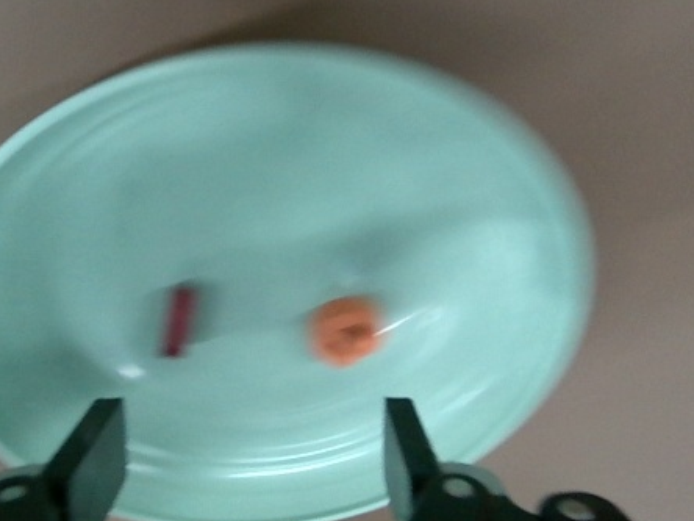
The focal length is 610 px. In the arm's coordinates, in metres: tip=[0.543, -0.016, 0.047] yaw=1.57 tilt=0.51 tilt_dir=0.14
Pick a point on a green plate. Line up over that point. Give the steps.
Green plate: pixel (285, 179)
Where the gripper would land: (249, 306)
Error right in the image ≈ 0.014 m
Error up in the image ≈ 0.048 m
Image right, in the arm's axes = (cos(yaw), sin(yaw)) = (cos(1.57), sin(1.57)) = (0.001, 1.000)
Image up, in the arm's axes = (-sin(yaw), cos(yaw)) = (-1.000, 0.001)
Move = error right × image right + error up × image up = 0.014 × (0.001, 1.000) + 0.048 × (-1.000, 0.001) = (-0.048, 0.014) m
New position = tip + move = (0.543, -0.016) + (-0.048, 0.014) = (0.495, -0.002) m
Length of the move = √((-0.048)² + 0.014²) = 0.050 m
Lined up before the move (within 0.02 m)? 0.050 ≥ 0.02, so no
